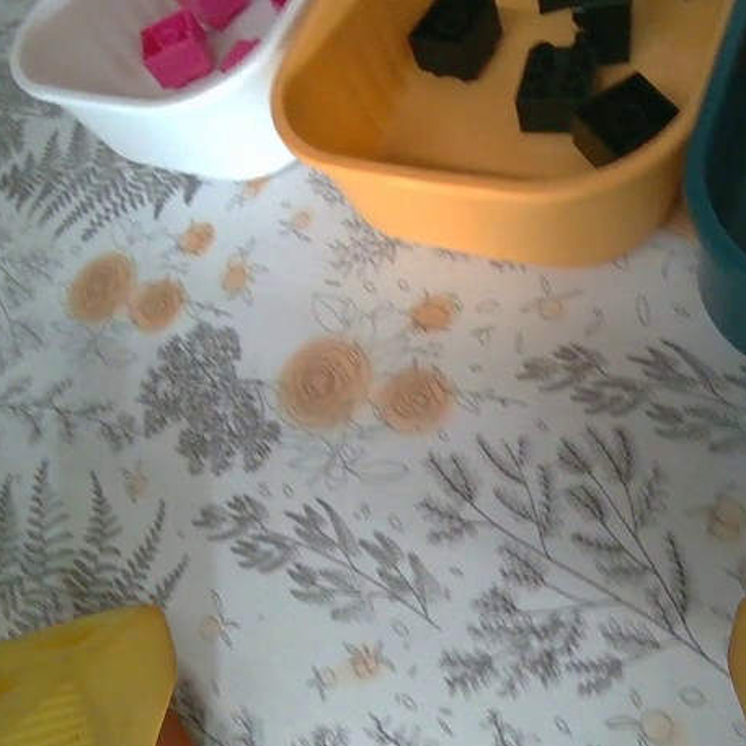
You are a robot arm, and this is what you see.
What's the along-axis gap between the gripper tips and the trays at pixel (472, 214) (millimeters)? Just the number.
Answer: 158
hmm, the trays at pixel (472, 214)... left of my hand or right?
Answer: right
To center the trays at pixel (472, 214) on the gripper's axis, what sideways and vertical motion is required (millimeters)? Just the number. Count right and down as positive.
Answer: [10, -33]
